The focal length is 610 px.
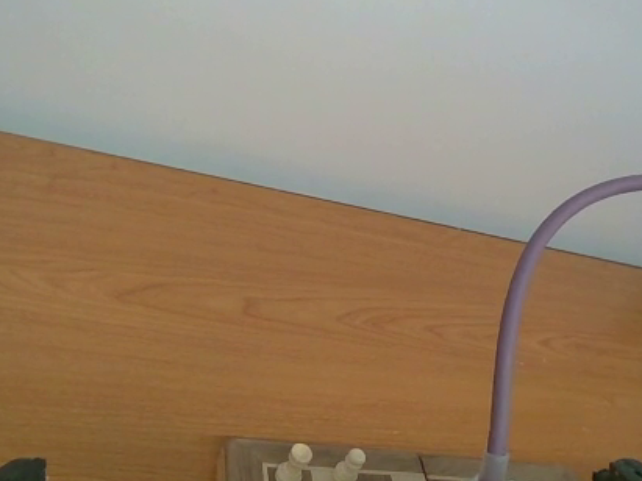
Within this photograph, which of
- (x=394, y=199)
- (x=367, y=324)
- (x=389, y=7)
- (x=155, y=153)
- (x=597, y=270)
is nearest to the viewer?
(x=367, y=324)

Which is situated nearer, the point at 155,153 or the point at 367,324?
the point at 367,324

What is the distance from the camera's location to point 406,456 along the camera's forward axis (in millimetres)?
433

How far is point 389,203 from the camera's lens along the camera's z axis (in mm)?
777

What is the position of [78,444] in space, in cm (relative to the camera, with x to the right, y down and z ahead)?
(-15.3, 12.9, 37.7)

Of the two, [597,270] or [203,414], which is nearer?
[203,414]

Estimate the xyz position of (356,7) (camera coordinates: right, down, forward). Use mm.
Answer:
(36, -230, 617)

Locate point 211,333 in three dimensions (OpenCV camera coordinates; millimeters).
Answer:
(-89, 76, 494)

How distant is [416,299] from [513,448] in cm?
18.0

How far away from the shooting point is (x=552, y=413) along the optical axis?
56.8cm

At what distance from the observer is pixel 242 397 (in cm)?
45.3

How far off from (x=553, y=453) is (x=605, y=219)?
1.472 ft

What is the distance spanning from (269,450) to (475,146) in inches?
19.14

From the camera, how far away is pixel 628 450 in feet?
1.857

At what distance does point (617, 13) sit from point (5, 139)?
2.124 ft

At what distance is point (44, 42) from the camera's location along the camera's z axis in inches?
22.93

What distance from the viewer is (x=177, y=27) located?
597 millimetres

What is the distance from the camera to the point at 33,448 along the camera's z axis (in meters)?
0.364

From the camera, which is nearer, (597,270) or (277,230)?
(277,230)

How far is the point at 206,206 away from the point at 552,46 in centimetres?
41.5

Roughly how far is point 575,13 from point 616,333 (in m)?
0.369

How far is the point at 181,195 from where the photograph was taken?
626mm

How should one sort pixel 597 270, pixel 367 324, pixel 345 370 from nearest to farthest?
pixel 345 370, pixel 367 324, pixel 597 270
